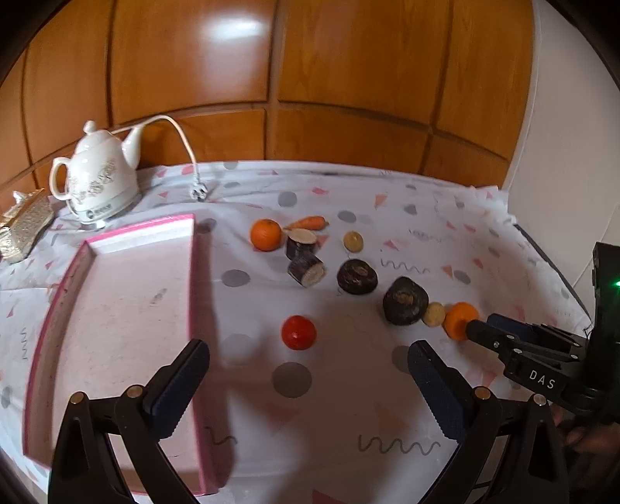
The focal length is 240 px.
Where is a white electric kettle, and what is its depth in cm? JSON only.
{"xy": [111, 193], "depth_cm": 29.5}
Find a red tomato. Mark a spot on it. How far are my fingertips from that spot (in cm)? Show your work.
Where the fingertips would meet: pixel (307, 332), depth ≈ 13.1 cm
Red tomato: pixel (298, 329), depth ≈ 18.4 cm
Forward = object depth − fingertip depth = 18.4 − 13.1 = 5.3 cm
Right of the fingertips ≈ -0.8 cm
Down from the fingertips ≈ 1.2 cm
Total distance = √(forward² + right² + down²) = √(5.3² + (-0.8)² + 1.2²) = 5.5 cm
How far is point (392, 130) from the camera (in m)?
0.463
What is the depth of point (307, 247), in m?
0.272
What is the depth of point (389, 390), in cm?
17.0
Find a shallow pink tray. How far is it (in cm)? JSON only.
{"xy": [117, 321], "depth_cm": 18.1}
